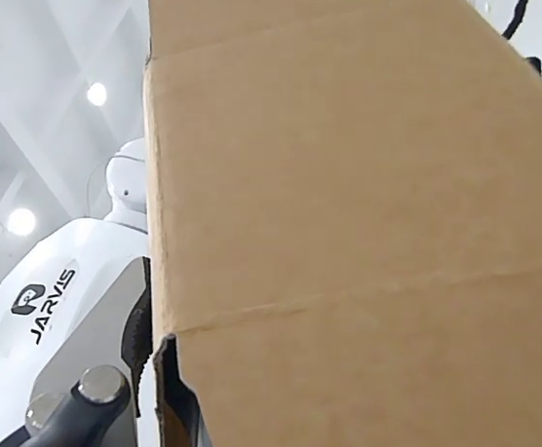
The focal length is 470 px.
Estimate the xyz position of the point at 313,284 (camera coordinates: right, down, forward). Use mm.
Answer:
(6, 10, 72)

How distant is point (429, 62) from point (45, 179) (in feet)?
16.096

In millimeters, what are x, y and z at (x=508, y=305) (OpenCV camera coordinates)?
(33, 12, 69)

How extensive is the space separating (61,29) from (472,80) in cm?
566.5

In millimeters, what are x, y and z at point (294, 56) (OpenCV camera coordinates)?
(4, -35, 105)

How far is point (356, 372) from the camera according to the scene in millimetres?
64

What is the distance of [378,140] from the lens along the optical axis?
0.089 metres

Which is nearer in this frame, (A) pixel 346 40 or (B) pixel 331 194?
(B) pixel 331 194

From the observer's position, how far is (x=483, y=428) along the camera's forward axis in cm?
5.8

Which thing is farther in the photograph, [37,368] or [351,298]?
[37,368]

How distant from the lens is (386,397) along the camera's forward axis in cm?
6.2

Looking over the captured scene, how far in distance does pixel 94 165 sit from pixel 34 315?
17.369 ft

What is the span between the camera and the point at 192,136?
0.309 ft

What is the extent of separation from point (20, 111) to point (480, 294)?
505.7 cm

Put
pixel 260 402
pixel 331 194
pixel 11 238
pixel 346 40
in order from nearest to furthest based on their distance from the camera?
pixel 260 402 → pixel 331 194 → pixel 346 40 → pixel 11 238

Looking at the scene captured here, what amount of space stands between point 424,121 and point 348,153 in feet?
0.050

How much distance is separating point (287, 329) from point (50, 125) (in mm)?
5253

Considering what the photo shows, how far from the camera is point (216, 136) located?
0.307ft

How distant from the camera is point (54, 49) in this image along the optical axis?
4785 mm

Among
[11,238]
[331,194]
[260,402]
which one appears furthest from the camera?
[11,238]

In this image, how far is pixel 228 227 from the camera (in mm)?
80

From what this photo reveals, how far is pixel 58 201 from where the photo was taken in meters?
4.560

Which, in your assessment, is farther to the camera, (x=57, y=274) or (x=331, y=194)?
(x=57, y=274)
